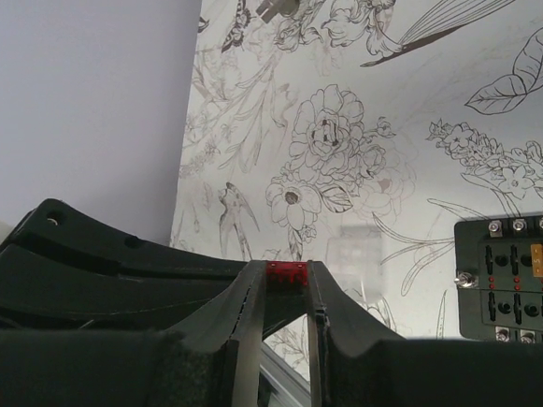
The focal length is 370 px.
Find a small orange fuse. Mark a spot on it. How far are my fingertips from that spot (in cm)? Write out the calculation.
Where the fingertips would meet: pixel (275, 270), depth: about 14.9 cm
Small orange fuse: pixel (536, 249), depth: about 21.1 cm
Forward = object depth - fingertip depth = 21.1 - 14.9 = 6.2 cm
Right of the fingertips: about 14.9 cm
Down from the fingertips: about -0.4 cm
Straight-line distance = sqrt(forward^2 + right^2 + down^2) = sqrt(6.2^2 + 14.9^2 + (-0.4)^2) = 16.1 cm
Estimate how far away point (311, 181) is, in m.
0.401
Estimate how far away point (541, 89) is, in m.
0.235
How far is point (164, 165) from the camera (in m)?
0.681
